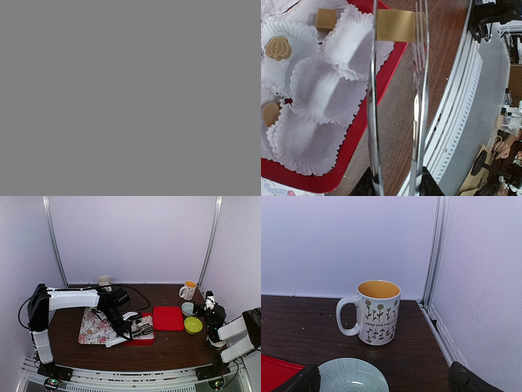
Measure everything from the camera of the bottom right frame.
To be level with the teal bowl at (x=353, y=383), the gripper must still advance 3 in.
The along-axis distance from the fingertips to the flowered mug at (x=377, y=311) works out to 7 in.
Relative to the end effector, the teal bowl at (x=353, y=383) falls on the left.
